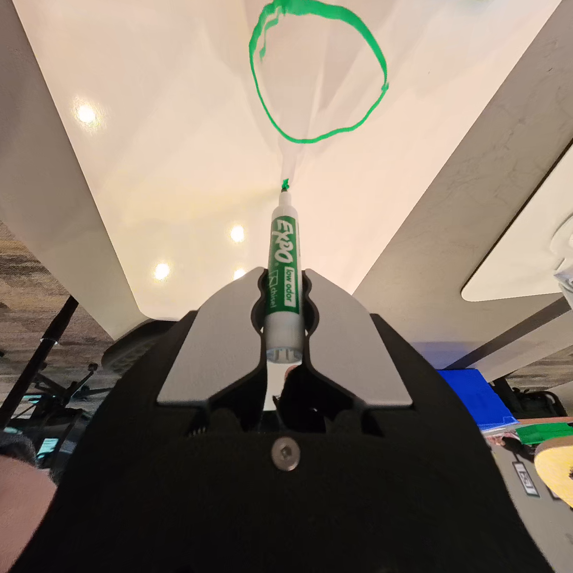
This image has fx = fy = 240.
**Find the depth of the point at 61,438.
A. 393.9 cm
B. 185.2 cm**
B

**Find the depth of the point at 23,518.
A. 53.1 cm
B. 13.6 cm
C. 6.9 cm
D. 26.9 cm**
B

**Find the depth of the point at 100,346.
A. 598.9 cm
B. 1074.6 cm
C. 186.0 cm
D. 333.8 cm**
C

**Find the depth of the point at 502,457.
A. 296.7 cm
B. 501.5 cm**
A

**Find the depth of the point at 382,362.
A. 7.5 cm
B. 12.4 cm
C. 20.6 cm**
A

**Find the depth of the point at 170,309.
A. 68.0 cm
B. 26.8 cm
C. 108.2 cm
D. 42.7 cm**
B

